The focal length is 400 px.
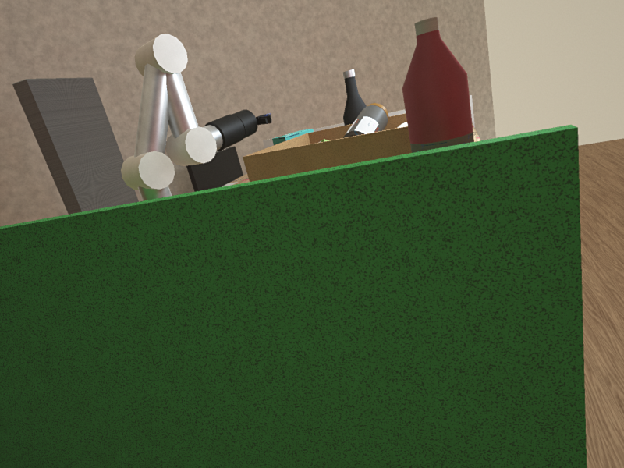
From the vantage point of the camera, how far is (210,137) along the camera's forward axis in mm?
883

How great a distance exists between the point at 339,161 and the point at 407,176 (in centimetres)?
39.7

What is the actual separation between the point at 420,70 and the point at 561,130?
0.846 ft

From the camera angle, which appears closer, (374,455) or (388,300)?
(388,300)

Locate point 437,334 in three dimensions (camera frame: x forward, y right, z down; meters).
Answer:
(0.422, 0.132, 0.105)

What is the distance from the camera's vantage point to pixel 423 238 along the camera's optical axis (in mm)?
389

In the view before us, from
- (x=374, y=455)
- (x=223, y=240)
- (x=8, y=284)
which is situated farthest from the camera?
(x=8, y=284)

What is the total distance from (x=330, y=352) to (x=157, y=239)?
0.249 meters

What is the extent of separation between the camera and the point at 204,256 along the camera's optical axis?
0.477 meters

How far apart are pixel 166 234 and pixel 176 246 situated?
0.060 feet

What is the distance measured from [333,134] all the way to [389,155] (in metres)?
0.380

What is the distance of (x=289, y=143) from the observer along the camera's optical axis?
1011 mm

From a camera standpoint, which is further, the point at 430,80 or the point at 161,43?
the point at 161,43

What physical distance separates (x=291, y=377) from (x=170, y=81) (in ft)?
2.175

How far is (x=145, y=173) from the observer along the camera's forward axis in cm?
80.6

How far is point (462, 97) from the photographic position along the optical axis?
0.537 m

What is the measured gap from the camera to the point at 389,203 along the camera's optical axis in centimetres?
38.7

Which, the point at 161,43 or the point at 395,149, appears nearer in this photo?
the point at 395,149

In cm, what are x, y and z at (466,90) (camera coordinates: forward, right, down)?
(54.0, 20.7, -19.3)

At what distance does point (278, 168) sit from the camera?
0.826m

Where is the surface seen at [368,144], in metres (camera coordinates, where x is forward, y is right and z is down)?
(0.721, 0.101, -0.160)

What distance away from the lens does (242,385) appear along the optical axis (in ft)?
1.760

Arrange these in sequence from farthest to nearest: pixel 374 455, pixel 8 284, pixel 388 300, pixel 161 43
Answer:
pixel 161 43 → pixel 8 284 → pixel 374 455 → pixel 388 300
